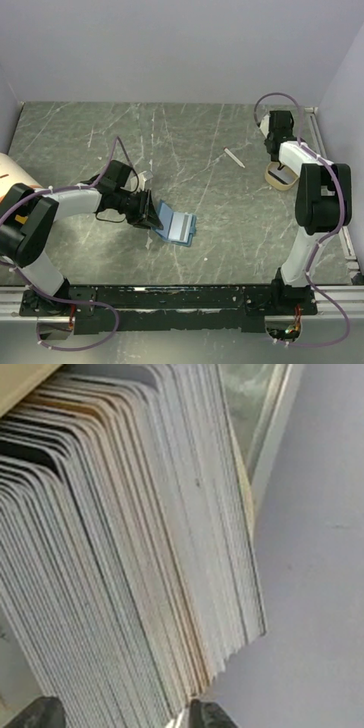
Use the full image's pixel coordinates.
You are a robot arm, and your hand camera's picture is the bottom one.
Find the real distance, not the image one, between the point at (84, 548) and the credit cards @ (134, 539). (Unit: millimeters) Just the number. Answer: 13
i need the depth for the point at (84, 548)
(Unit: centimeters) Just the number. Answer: 15.1
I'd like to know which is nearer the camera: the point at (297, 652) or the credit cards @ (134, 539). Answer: credit cards @ (134, 539)
